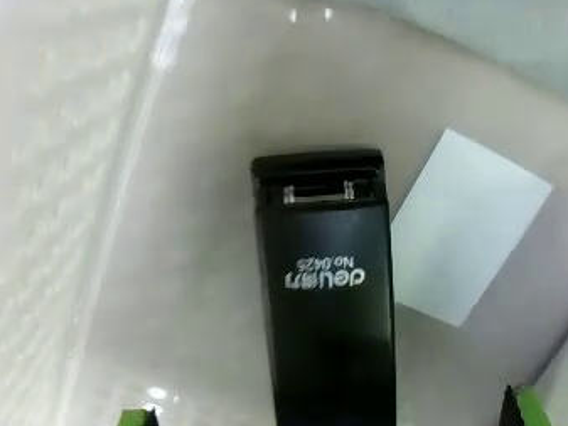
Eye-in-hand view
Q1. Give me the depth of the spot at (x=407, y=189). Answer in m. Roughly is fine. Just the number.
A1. 0.17

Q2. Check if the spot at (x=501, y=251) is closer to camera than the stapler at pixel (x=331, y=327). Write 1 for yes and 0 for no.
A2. 0

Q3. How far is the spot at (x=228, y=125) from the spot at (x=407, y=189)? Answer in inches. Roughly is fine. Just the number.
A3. 2

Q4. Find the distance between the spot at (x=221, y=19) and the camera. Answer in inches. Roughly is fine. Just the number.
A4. 6

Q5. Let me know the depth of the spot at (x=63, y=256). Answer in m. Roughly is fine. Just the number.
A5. 0.16

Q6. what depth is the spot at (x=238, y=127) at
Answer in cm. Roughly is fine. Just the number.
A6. 17

